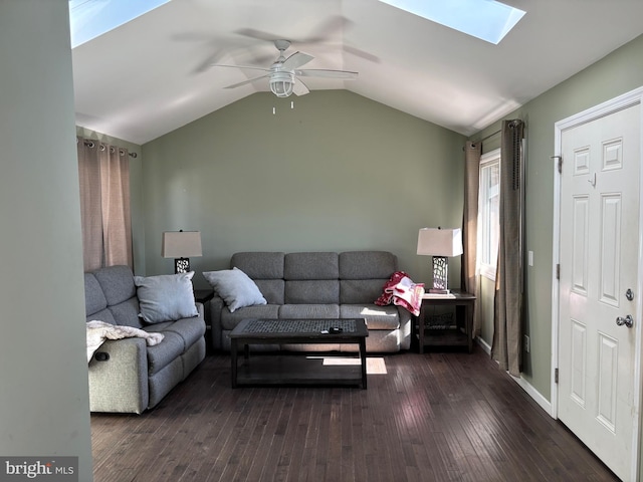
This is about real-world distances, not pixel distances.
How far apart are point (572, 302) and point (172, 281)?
3424 mm

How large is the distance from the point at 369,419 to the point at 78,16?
3272 millimetres

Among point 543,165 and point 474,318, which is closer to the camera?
point 543,165

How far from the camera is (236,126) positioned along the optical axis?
5676 millimetres

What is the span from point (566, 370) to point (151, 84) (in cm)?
397

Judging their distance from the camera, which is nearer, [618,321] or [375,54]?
[618,321]

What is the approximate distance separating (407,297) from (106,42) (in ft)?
11.4

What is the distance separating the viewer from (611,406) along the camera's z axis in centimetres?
259

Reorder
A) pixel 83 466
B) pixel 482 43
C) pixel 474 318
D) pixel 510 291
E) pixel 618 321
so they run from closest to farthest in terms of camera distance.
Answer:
pixel 83 466
pixel 618 321
pixel 482 43
pixel 510 291
pixel 474 318

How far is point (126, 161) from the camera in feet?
16.7

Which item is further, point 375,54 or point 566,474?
point 375,54

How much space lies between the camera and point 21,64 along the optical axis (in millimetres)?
1077

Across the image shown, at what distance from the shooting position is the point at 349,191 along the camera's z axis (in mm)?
5656

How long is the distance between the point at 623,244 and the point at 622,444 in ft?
3.49

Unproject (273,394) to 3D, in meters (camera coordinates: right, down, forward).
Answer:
(-0.39, 1.24, 3.77)

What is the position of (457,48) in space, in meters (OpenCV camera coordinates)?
(0.93, -1.31, 3.17)

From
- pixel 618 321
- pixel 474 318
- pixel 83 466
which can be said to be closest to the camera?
pixel 83 466

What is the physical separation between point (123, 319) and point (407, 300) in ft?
8.97

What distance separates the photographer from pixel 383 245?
5645 mm

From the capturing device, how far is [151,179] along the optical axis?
5746 mm

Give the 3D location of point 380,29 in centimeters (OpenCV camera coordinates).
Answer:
(42, -152, 334)

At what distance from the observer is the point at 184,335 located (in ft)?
13.2

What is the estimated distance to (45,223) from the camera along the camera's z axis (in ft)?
3.79
